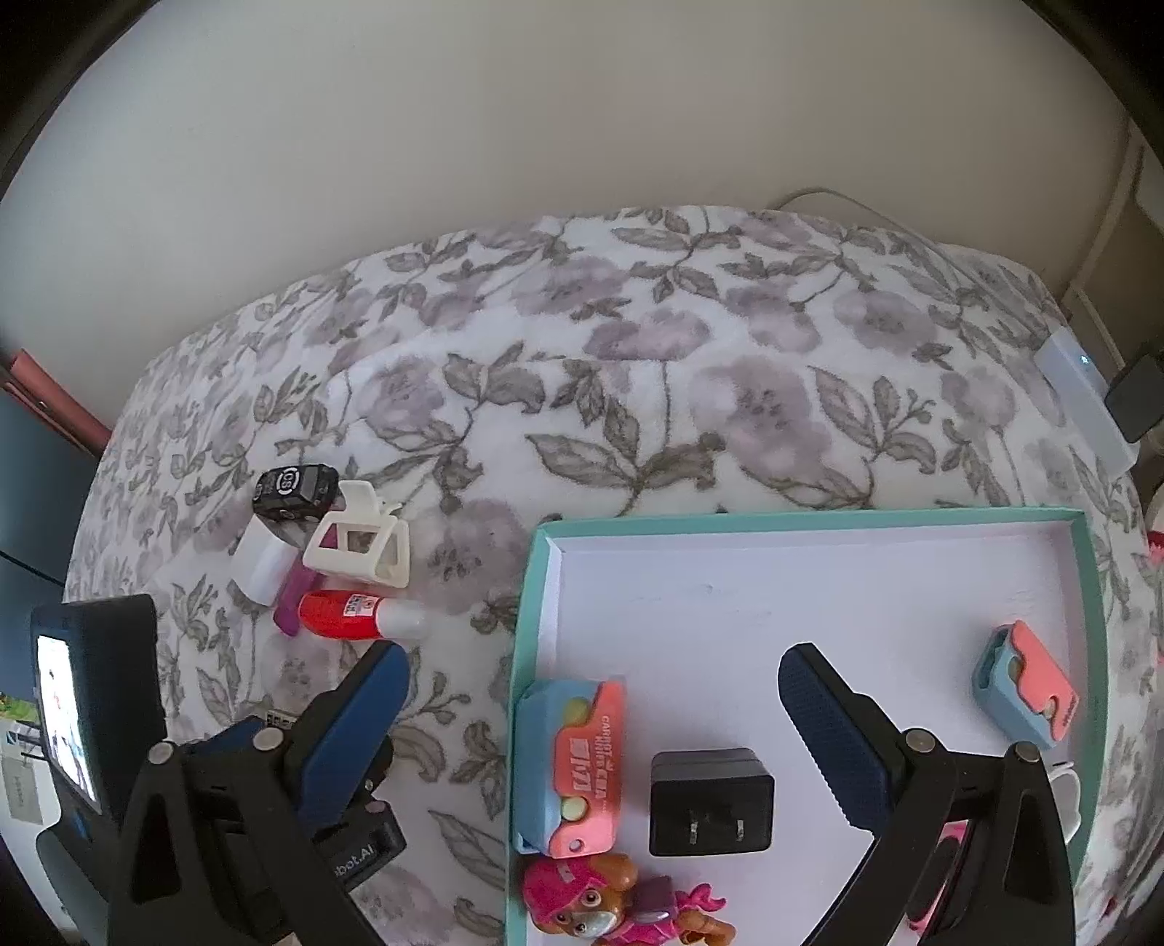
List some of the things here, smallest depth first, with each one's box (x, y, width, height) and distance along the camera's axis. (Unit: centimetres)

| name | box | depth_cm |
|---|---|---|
| small black box | [650, 748, 124, 108] | 10.7 |
| blue and pink toy | [512, 680, 114, 179] | 14.1 |
| white box with green rim | [510, 508, 597, 435] | 17.9 |
| red bottle | [298, 589, 130, 52] | 19.0 |
| cream plastic hair clip | [303, 480, 107, 108] | 19.9 |
| purple plastic object | [274, 555, 48, 82] | 21.5 |

